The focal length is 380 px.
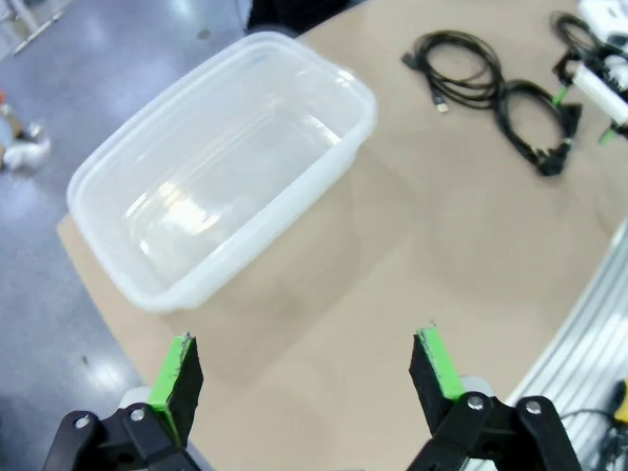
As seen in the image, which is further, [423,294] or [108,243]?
[423,294]

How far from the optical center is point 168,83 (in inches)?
68.99

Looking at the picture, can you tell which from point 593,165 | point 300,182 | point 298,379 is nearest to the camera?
point 300,182

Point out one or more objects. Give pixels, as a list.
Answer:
- clear bin (355, 85)

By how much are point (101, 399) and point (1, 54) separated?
2781 mm

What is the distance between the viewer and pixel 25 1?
189.1cm

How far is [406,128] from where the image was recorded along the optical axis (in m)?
0.52

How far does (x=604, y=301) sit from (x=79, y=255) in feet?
2.91

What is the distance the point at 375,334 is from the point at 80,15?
300.6cm

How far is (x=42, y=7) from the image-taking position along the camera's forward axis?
2.05 metres

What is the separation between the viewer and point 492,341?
0.41 meters

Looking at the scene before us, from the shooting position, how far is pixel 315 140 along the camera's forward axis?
50.4 cm

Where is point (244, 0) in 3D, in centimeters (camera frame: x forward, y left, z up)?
(196.7, 40.5, 141.3)

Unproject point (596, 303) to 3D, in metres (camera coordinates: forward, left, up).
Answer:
(0.560, -0.523, -0.122)

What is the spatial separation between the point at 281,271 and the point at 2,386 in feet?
5.77

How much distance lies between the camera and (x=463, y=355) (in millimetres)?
411

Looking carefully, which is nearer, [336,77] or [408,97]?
[336,77]

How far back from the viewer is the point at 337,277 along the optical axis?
45.0 centimetres
